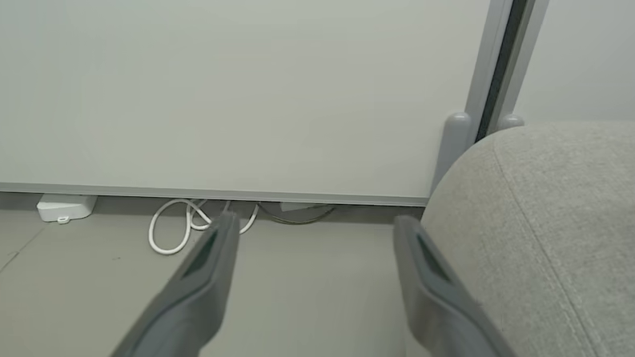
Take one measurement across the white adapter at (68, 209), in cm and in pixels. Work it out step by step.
True span ≈ 10.1 cm
Endpoints: (37, 208), (92, 210)
Apparent span = √((92 - 37)² + (210 - 208)²) = 55 px
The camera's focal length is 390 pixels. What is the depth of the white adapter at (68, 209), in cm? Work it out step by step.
Distance from the camera = focal length · true span / apparent span = 390 · 10.1 / 55 = 71.6 cm
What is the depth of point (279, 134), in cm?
64.5
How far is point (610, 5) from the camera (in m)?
0.50
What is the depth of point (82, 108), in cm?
63.3
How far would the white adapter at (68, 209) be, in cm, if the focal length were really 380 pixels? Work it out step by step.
Distance from the camera = focal length · true span / apparent span = 380 · 10.1 / 55 = 69.8 cm
